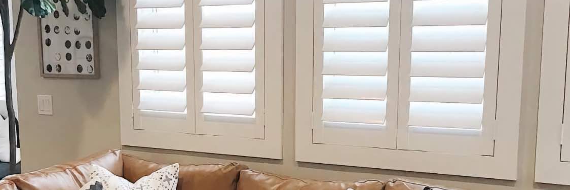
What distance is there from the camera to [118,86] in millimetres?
2594

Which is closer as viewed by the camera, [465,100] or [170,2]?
[465,100]

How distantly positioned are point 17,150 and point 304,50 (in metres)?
3.38

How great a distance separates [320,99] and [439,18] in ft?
1.85

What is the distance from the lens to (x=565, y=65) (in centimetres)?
192

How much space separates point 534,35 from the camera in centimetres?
197

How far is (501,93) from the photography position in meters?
2.00

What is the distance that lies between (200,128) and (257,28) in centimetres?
54

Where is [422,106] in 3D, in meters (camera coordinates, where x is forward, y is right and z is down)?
(2.10, 0.53, 0.04)

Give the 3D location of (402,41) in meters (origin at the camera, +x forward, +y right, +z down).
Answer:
(2.08, 0.45, -0.20)

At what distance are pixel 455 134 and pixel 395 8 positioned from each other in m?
0.53

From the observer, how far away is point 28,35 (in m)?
2.74

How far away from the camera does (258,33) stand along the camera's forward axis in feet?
7.53

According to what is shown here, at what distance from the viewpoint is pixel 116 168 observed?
2.39 meters

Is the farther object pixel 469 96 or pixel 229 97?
pixel 229 97

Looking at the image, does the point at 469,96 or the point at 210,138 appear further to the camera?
the point at 210,138

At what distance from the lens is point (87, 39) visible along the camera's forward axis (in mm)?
2594

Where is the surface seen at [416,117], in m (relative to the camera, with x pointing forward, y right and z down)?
(2.11, 0.51, 0.09)

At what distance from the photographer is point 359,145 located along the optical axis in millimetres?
2209

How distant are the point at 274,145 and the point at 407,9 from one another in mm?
791

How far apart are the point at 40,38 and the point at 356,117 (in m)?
1.62
